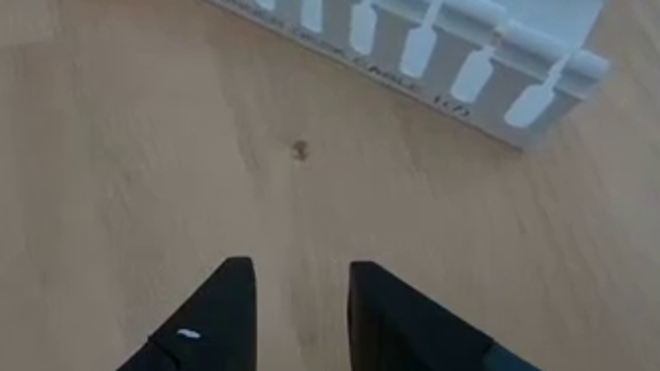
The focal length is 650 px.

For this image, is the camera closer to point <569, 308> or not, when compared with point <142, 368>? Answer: No
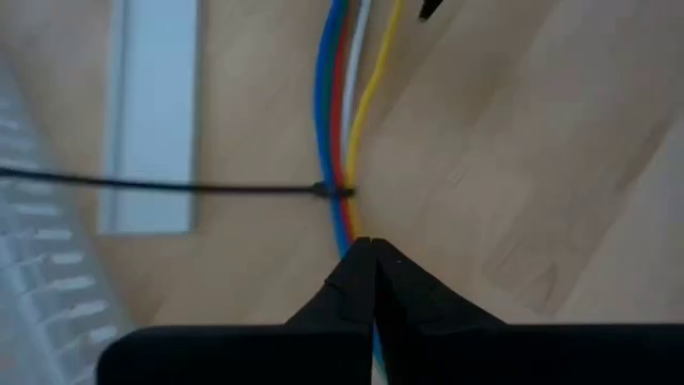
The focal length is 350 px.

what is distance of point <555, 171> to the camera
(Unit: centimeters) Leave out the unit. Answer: 17.8
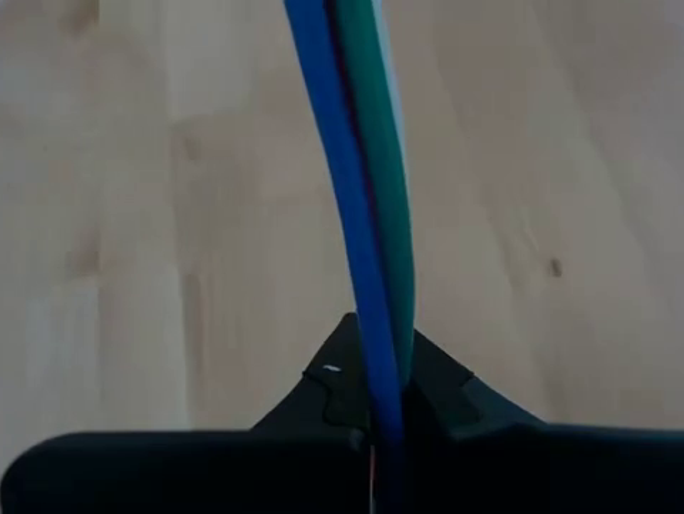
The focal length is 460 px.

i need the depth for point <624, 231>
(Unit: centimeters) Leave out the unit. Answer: 15.8
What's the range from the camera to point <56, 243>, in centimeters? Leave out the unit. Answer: 22.5
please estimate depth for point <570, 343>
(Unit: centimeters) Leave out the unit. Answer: 15.1
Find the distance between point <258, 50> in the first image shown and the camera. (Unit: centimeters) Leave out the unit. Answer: 18.6
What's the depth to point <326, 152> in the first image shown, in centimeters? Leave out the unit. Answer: 17.7
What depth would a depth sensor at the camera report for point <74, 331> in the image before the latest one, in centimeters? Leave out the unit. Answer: 15.1
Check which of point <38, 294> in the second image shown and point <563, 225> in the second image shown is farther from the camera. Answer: point <563, 225> in the second image shown
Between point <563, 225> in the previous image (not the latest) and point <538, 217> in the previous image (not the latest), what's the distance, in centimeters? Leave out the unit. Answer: 1.3
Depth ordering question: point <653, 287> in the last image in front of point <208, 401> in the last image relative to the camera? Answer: Yes
